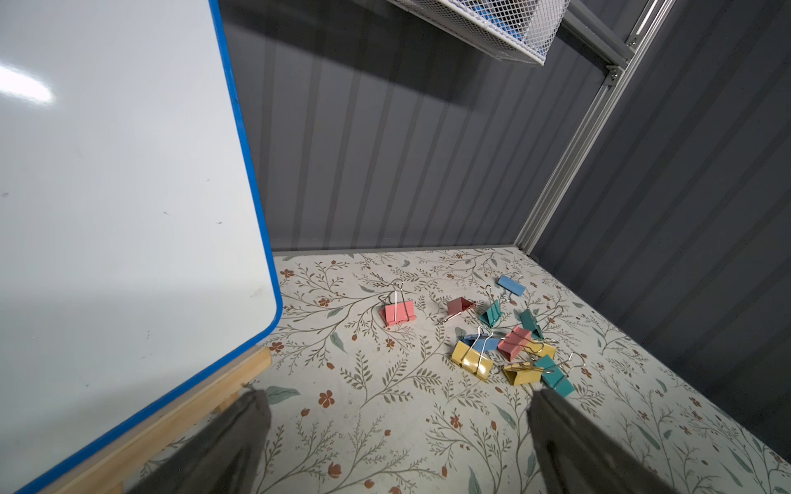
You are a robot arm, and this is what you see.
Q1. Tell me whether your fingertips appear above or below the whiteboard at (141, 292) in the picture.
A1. below

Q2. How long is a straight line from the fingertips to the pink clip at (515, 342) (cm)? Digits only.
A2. 36.5

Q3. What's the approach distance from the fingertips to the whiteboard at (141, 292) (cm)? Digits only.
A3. 6.5

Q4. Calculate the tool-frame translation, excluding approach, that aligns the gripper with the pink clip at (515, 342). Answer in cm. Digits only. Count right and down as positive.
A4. [17.5, 21.2]

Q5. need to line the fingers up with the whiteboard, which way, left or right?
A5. left

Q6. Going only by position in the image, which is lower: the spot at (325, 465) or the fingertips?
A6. the spot at (325, 465)

